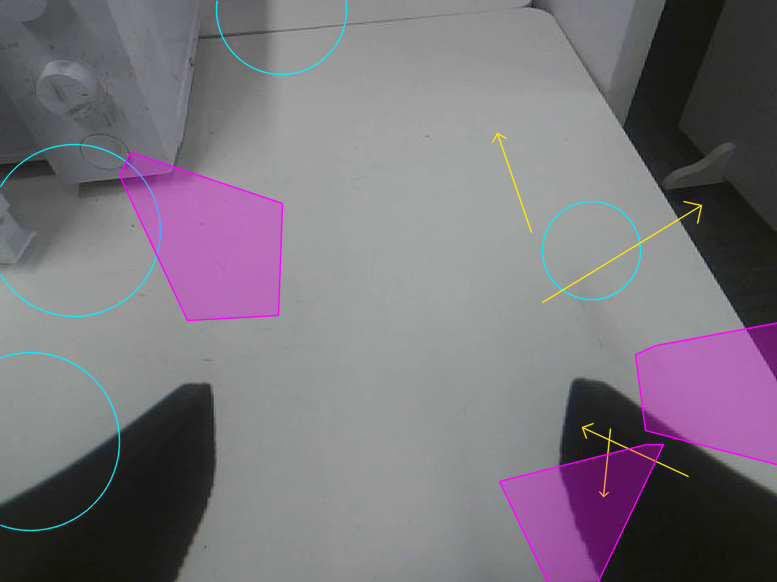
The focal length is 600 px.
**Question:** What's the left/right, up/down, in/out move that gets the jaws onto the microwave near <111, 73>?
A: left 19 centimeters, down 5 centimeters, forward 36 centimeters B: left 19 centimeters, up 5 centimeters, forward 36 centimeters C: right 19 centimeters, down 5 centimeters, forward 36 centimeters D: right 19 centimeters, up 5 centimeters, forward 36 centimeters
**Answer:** B: left 19 centimeters, up 5 centimeters, forward 36 centimeters

